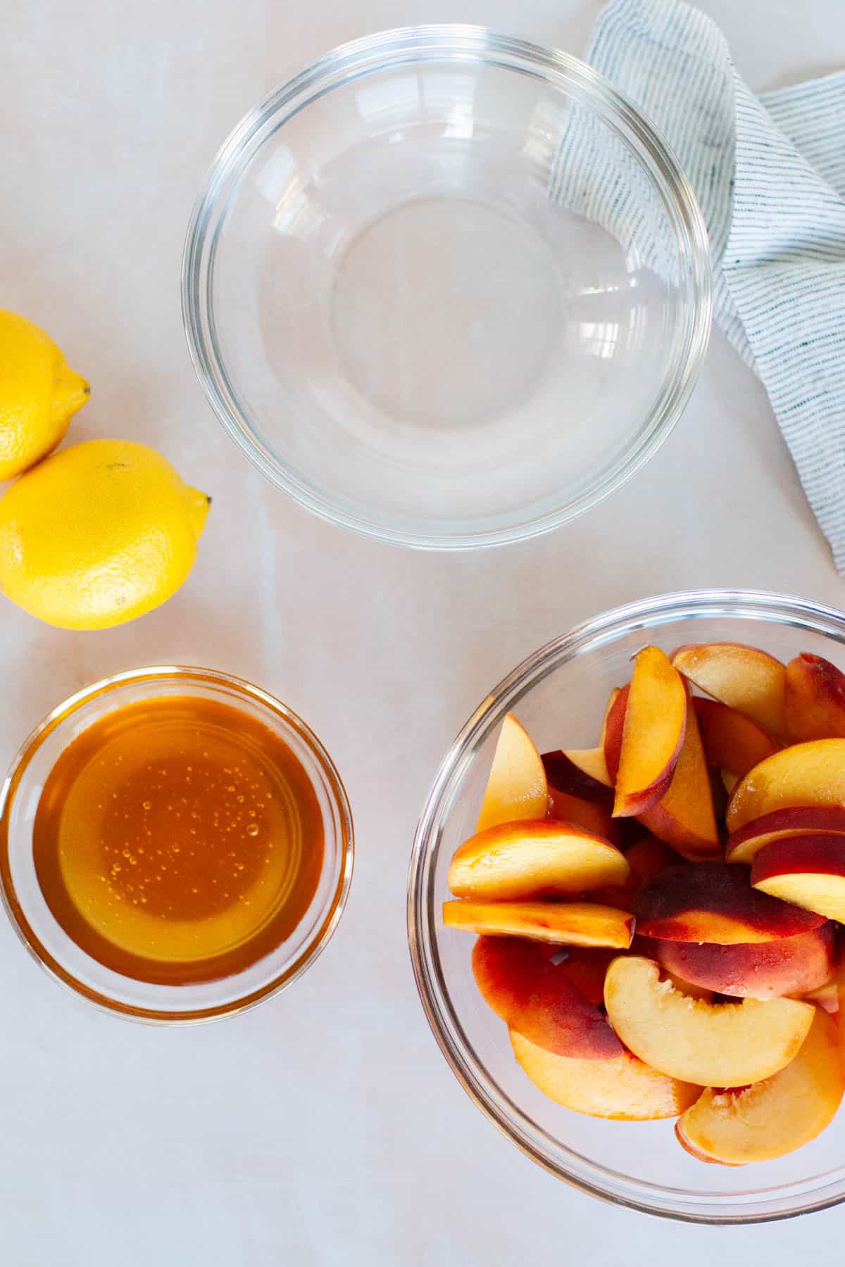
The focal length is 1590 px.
Prompt: I'd like to know the width of the large clear glass bowl seen at <445, 288>. In mm, please. Tell me briefly.
Response: Maybe 182 mm.

Prompt: The length of the peach slice seen at <700, 1026> is what? In mm, please. Tell me briefly.
Response: My estimate is 59 mm.

Prompt: Quick one: is the bowl rim seen at <405, 53> under 300 mm wide?
Response: yes

Prompt: Say which is nearer to the lens: the large clear glass bowl seen at <445, 288> or the peach slice seen at <700, 1026>. Tell me briefly.
Response: The peach slice, by the look of it.

Prompt: Let's figure out how wide the amber honey seen at <177, 840> is. In mm, please. Tell me briefly.
Response: 99 mm, roughly.

